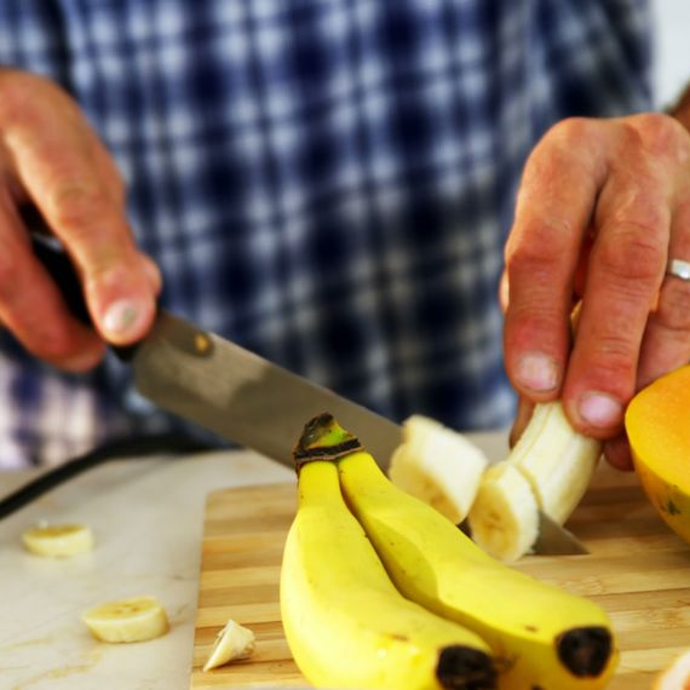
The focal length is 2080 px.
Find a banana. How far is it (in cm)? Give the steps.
Position in the image: (555, 460)
Edge pixels: (544, 403), (564, 522)
Size in pixels = √((564 - 544)² + (522 - 403)²) = 121 px
Real size ≈ 4.2 cm
Depth = focal length × real size / size in pixels = 2080 × 4.2 / 121 = 72.2 cm
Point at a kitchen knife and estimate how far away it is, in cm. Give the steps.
Position in the image: (242, 389)
Edge pixels: (34, 251), (580, 553)
Size in pixels = √((580 - 34)² + (553 - 251)²) = 624 px
Real size ≈ 23.2 cm
Depth = focal length × real size / size in pixels = 2080 × 23.2 / 624 = 77.3 cm
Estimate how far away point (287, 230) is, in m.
0.970
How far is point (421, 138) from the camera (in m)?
0.974
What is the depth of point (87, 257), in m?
0.775
